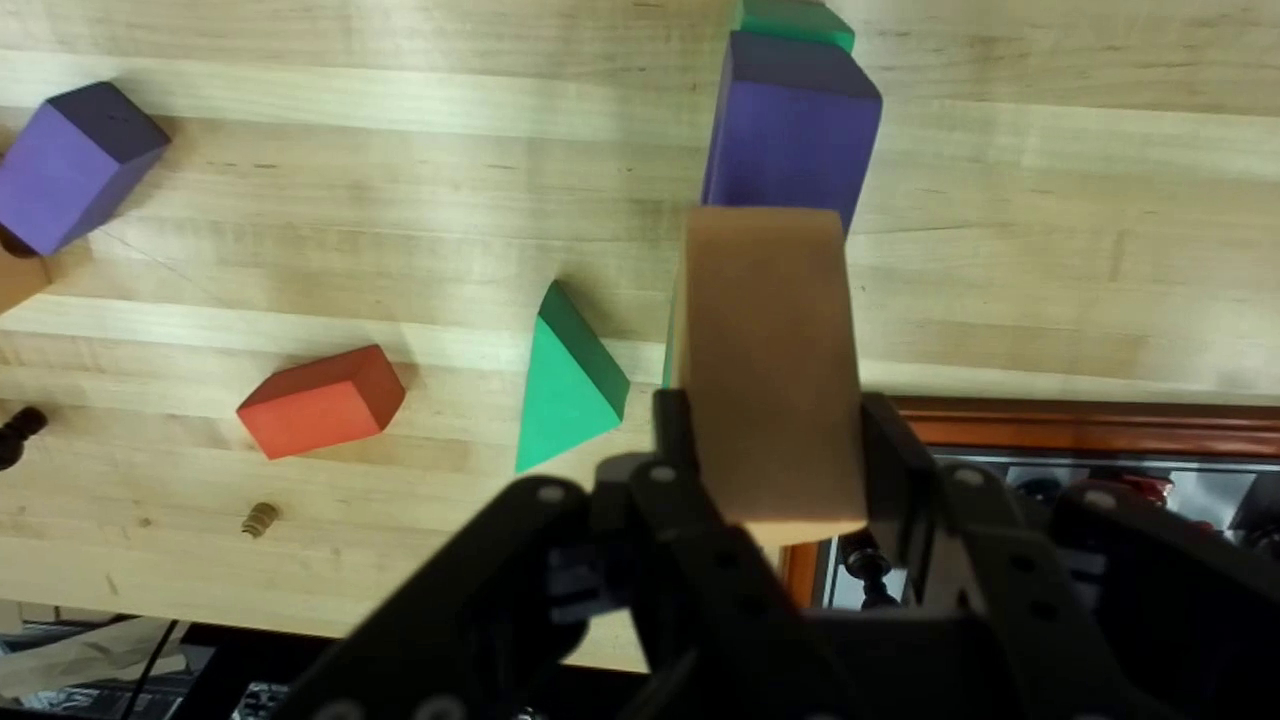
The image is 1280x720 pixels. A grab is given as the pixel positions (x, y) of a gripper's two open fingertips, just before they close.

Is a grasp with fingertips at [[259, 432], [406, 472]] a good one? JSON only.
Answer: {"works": false, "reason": "slips"}

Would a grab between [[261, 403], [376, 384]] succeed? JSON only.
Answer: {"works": false, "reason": "finger_hits_object"}

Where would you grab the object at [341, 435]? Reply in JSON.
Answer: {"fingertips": [[282, 330], [380, 445]]}

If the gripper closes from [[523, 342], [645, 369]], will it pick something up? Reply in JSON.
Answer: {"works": true}

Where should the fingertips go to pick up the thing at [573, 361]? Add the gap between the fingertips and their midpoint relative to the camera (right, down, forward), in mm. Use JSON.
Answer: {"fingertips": [[517, 360], [649, 389]], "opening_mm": 72, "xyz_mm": [-31, 8, 394]}

